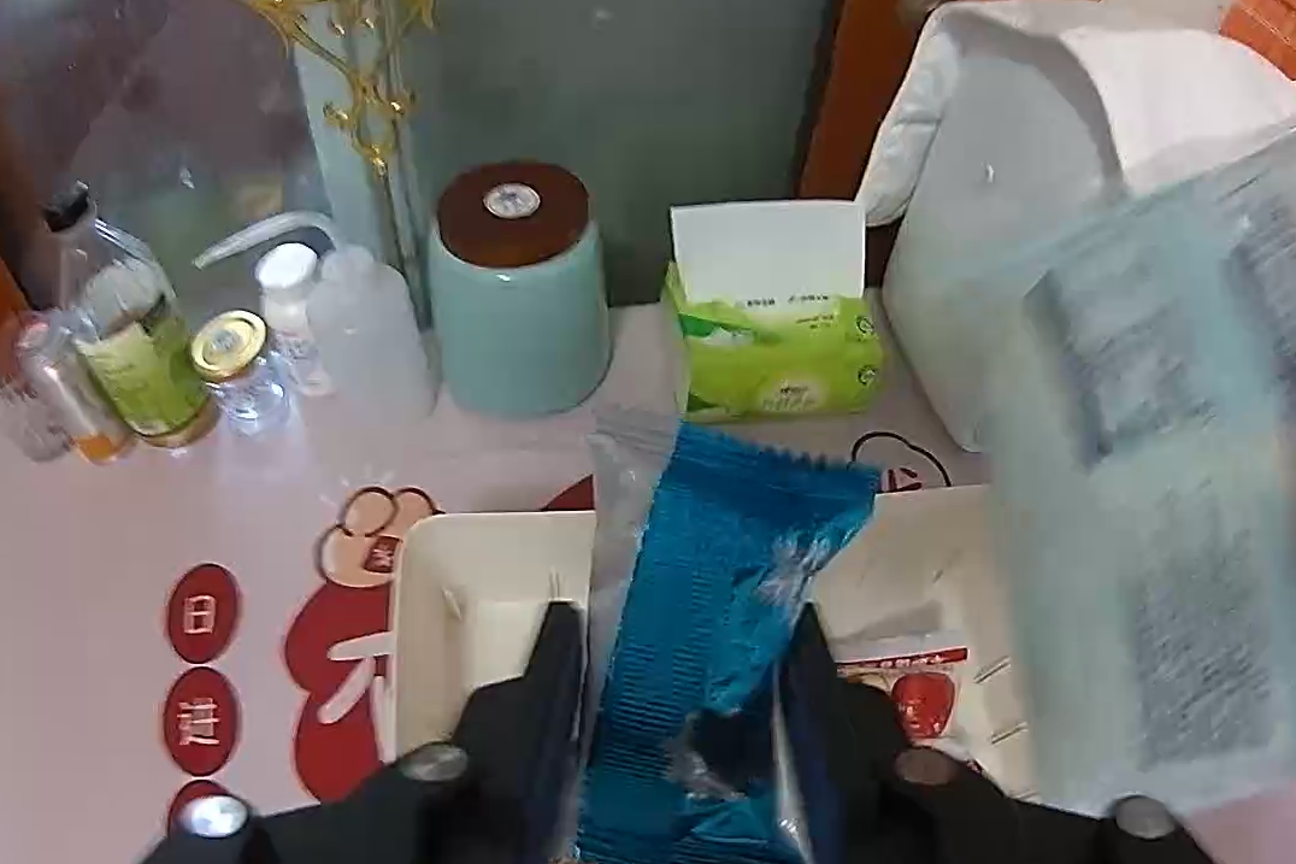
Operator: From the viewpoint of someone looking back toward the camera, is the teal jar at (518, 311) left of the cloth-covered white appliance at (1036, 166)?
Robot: no
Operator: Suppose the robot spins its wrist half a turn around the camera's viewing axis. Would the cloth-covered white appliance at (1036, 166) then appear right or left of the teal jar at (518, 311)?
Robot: left
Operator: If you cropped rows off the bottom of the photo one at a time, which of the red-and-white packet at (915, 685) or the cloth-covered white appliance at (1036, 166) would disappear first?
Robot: the red-and-white packet
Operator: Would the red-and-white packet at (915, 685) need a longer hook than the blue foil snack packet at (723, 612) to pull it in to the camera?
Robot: yes
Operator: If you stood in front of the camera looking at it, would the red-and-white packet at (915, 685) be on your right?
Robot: no
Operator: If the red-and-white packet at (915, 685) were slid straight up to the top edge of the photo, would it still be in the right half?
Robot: yes
